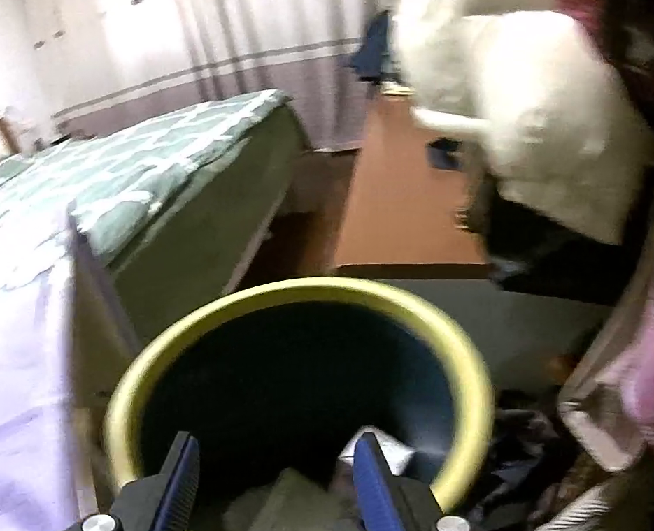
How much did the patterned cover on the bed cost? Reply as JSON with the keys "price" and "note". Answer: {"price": null, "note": "The photo doesn't show what the cover cost, so I can't tell."}
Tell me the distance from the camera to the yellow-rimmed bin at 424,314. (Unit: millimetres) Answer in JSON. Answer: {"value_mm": 297}
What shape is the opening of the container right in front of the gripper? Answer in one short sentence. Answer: The opening is round.
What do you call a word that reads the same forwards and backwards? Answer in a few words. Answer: A palindrome
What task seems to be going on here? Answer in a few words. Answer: Possibly putting something in a bin, or taking it out
